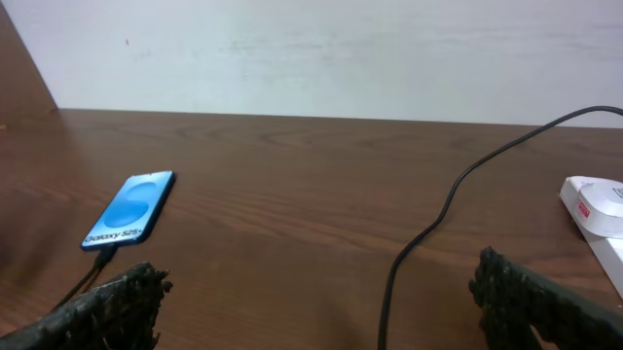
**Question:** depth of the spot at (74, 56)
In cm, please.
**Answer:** The depth is 77.1 cm.

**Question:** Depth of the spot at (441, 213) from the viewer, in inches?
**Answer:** Around 14.3 in.

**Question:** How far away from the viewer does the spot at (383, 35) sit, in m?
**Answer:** Estimated at 0.533 m.

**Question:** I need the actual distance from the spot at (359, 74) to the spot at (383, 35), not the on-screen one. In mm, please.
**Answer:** Around 77 mm, point to point.

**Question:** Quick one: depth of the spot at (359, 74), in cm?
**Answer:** Roughly 57.9 cm.

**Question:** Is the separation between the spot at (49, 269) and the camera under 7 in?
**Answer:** nope

